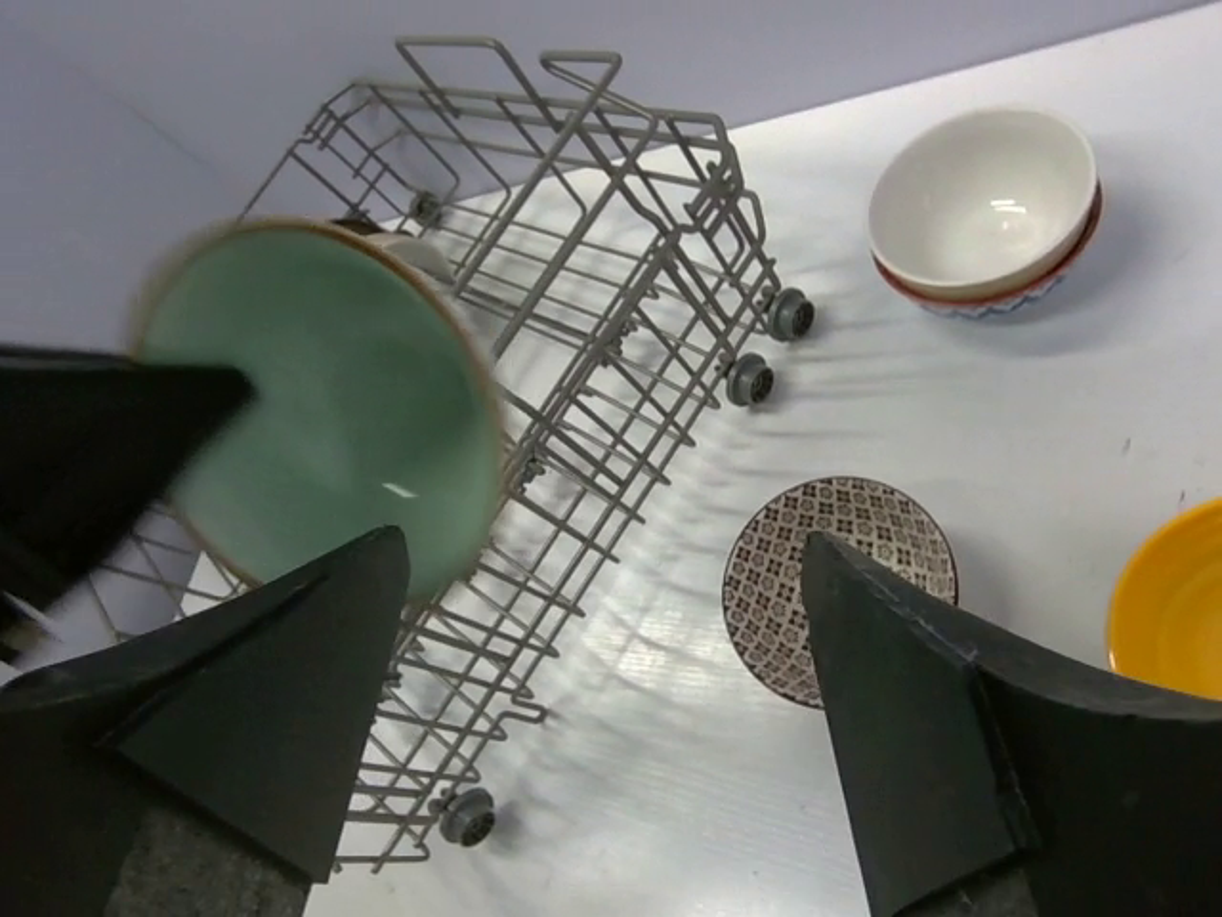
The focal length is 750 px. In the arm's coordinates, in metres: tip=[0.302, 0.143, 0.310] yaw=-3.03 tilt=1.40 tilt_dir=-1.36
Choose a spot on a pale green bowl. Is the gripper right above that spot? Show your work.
Pale green bowl: at (371, 428)
Spot straight below the gripper: (926, 739)
Offset right in the image ≈ -0.107 m
Offset up in the image ≈ 0.071 m
Image right, in the arm's axes = (cos(yaw), sin(yaw)) = (cos(-3.03), sin(-3.03)) = (-0.994, -0.111)
Image up, in the arm's axes = (-sin(yaw), cos(yaw)) = (0.111, -0.994)
Move = offset right · image right + offset up · image up = -0.107 · (-0.994, -0.111) + 0.071 · (0.111, -0.994) = (0.114, -0.059) m
Goal = tip + move = (0.302, 0.143) + (0.114, -0.059) = (0.416, 0.084) m
Distance to move = √(0.114² + (-0.059)²) = 0.128 m
Lined up (within 0.02 m)? 0.128 ≥ 0.02, so no
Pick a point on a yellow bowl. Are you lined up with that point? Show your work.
Yellow bowl: at (1165, 625)
Spot straight below the gripper: (926, 739)
Offset right in the image ≈ 0.109 m
Offset up in the image ≈ 0.028 m
Image right, in the arm's axes = (cos(yaw), sin(yaw)) = (cos(-3.03), sin(-3.03)) = (-0.994, -0.111)
Image up, in the arm's axes = (-sin(yaw), cos(yaw)) = (0.111, -0.994)
Move = offset right · image right + offset up · image up = 0.109 · (-0.994, -0.111) + 0.028 · (0.111, -0.994) = (-0.105, -0.040) m
Goal = tip + move = (0.302, 0.143) + (-0.105, -0.040) = (0.197, 0.103) m
Distance to move = √((-0.105)² + (-0.040)²) = 0.112 m
Lined up (within 0.02 m)? 0.112 ≥ 0.02, so no
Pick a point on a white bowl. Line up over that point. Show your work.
White bowl: at (978, 209)
Spot straight below the gripper: (926, 739)
Offset right in the image ≈ 0.090 m
Offset up in the image ≈ 0.279 m
Image right, in the arm's axes = (cos(yaw), sin(yaw)) = (cos(-3.03), sin(-3.03)) = (-0.994, -0.111)
Image up, in the arm's axes = (-sin(yaw), cos(yaw)) = (0.111, -0.994)
Move = offset right · image right + offset up · image up = 0.090 · (-0.994, -0.111) + 0.279 · (0.111, -0.994) = (-0.058, -0.287) m
Goal = tip + move = (0.302, 0.143) + (-0.058, -0.287) = (0.244, -0.144) m
Distance to move = √((-0.058)² + (-0.287)²) = 0.293 m
Already lined up (within 0.02 m)? 0.293 ≥ 0.02, so no
